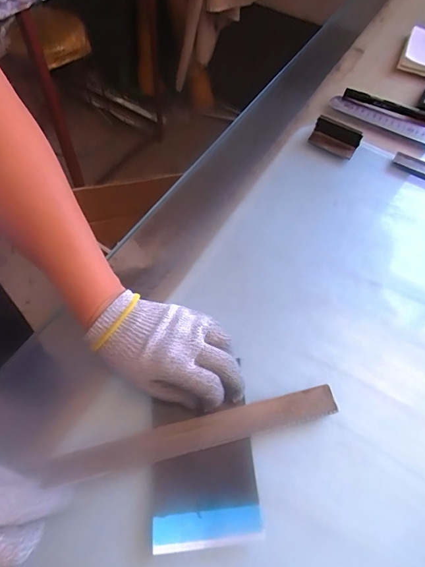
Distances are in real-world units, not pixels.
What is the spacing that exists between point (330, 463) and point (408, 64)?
0.739 meters

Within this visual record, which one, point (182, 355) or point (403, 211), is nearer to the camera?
point (182, 355)

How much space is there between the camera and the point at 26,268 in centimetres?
133.7

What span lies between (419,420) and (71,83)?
79.39 inches

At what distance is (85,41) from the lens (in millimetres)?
1367

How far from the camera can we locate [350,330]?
43.7 centimetres

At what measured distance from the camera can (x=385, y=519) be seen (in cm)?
36.2

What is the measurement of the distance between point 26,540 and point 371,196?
541 millimetres

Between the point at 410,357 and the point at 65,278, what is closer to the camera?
the point at 65,278

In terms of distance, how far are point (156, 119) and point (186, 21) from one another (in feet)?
1.357

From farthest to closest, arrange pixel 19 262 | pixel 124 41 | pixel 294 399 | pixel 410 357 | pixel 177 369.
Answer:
pixel 124 41
pixel 19 262
pixel 410 357
pixel 294 399
pixel 177 369

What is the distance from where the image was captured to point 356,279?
469mm

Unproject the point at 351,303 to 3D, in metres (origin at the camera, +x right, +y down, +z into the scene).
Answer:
(0.164, 0.024, 0.452)

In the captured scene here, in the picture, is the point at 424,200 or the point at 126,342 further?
the point at 424,200

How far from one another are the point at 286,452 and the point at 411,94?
703 millimetres

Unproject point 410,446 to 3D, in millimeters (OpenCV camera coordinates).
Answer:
(198, 162, 387)

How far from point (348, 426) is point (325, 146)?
407mm

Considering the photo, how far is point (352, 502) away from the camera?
1.206 feet

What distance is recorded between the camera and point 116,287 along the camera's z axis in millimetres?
370

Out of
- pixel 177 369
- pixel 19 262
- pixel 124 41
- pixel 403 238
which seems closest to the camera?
pixel 177 369

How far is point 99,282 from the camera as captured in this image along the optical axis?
35.4 cm

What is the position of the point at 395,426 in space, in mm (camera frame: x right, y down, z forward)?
(185, 145, 394)

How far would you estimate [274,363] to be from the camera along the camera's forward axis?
416 millimetres
